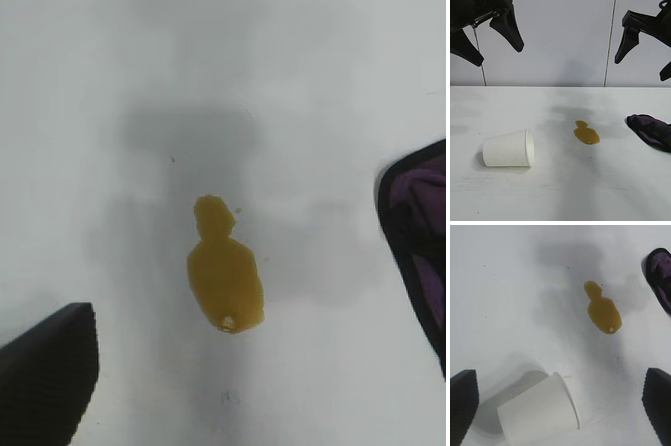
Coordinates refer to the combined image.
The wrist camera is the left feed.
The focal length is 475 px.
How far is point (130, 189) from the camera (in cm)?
32.5
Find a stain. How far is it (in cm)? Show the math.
Location: (224, 279)
Edges: (202, 196), (239, 331)
Size in pixels = sqrt((239 - 202)**2 + (331 - 196)**2) = 140 px
Actual size ~ 8.8 cm
Distance from the camera = focal length * actual size / size in pixels = 475 * 8.8 / 140 = 29.9 cm
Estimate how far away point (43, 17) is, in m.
0.369
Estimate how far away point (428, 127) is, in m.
0.269
